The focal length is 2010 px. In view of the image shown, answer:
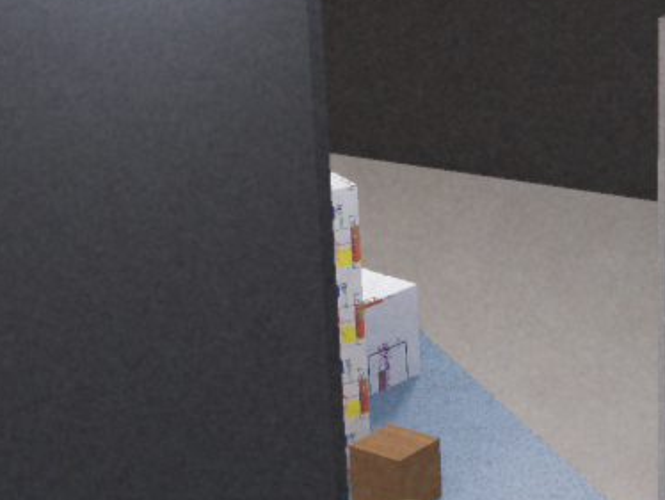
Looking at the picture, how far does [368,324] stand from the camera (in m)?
1.469

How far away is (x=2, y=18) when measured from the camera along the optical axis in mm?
746

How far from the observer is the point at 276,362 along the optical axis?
0.887m

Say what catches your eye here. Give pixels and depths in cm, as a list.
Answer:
- block [395,468]: 128.0 cm

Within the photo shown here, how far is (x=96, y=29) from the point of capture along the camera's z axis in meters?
0.779

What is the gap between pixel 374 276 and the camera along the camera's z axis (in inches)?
59.70

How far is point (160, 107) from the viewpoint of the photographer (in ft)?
2.657
